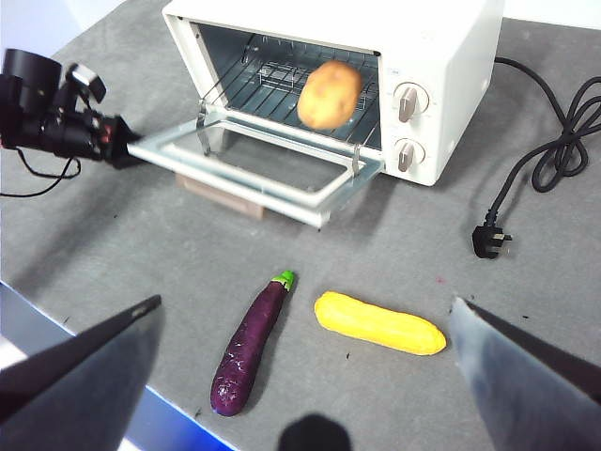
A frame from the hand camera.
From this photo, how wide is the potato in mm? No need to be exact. The estimated width of the potato is 64 millimeters.
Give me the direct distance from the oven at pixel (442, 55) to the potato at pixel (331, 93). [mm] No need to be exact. The 3D distance between the oven and the potato comes to 134 millimeters.
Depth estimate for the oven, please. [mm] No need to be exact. The oven sits 379 millimeters from the camera.
